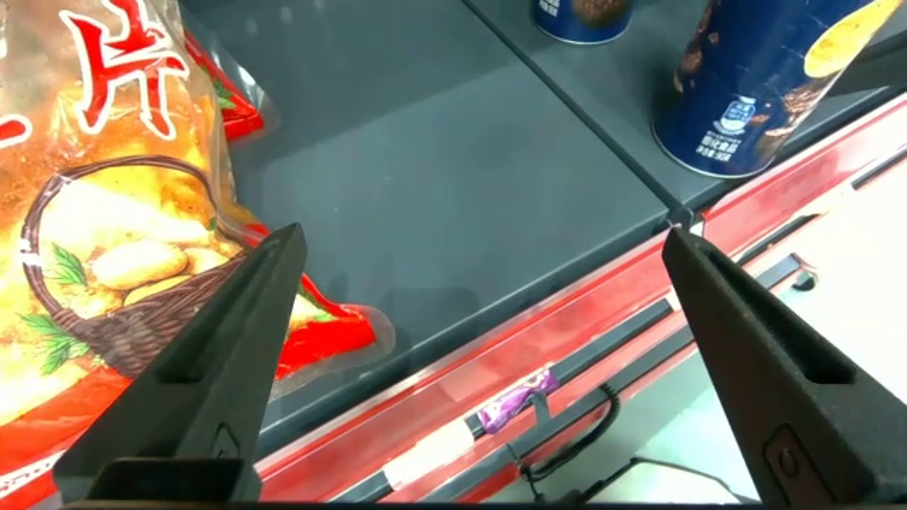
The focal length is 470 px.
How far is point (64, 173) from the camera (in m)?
0.15
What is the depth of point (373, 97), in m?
0.27
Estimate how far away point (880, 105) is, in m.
0.28
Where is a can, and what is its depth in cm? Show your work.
Location: (584, 21)
Edge pixels: (536, 22), (628, 22)
Size in pixels = 628 − 536 = 92 px
True size ≈ 5.8 cm
Depth = focal length × true size / size in pixels = 470 × 5.8 / 92 = 29.6 cm
